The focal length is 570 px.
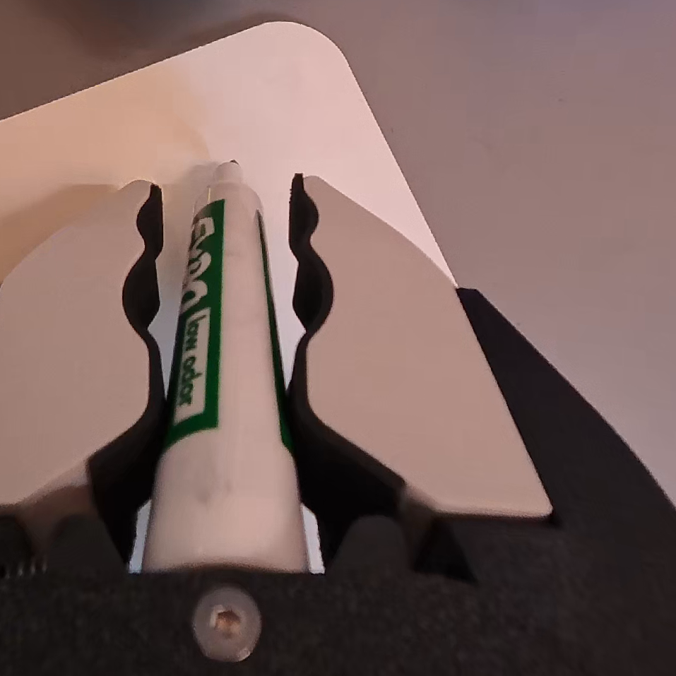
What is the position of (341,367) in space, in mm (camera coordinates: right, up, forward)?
(0, -3, 83)

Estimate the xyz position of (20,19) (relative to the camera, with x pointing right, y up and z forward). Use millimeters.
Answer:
(-97, 97, 146)

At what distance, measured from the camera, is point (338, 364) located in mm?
84

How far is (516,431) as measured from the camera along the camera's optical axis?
8.0 centimetres

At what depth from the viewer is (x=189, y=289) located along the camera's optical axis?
3.74 inches

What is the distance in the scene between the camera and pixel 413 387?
0.08 m

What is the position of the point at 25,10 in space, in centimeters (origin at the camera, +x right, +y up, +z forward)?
(-9.6, 10.0, 14.6)

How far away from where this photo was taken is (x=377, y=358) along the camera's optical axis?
0.280 ft

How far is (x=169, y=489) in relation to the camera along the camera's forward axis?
6.7cm

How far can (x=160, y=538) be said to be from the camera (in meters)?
0.06

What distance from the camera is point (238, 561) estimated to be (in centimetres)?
6.1

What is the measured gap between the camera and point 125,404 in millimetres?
73
